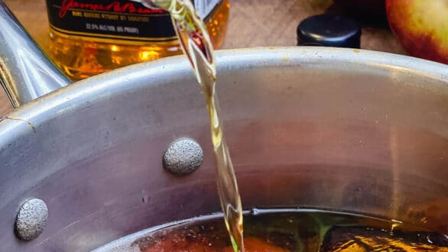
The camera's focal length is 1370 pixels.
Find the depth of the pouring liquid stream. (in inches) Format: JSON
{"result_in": 20.3}

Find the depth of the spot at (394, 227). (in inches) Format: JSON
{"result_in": 22.2}

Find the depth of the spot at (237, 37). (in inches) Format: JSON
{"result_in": 27.1}

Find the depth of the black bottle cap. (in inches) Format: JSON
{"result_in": 24.8}

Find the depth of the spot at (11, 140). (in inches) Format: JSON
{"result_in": 19.5}

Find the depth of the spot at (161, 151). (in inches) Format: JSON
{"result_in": 21.7}

